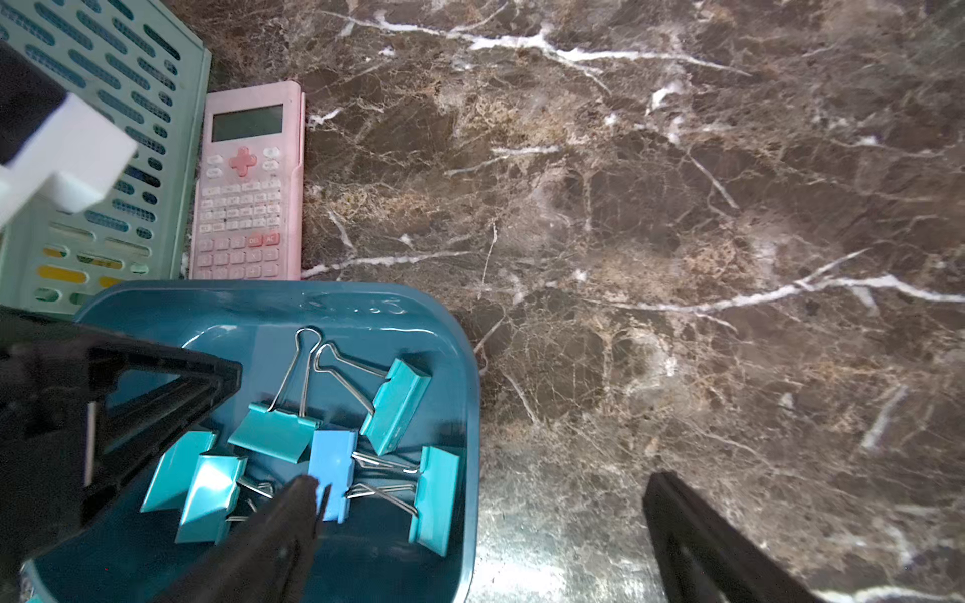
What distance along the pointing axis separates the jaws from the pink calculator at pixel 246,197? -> around 187 millimetres
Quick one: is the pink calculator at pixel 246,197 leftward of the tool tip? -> yes
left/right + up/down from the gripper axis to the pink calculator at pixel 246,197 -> 170 millimetres left; 42 millimetres up
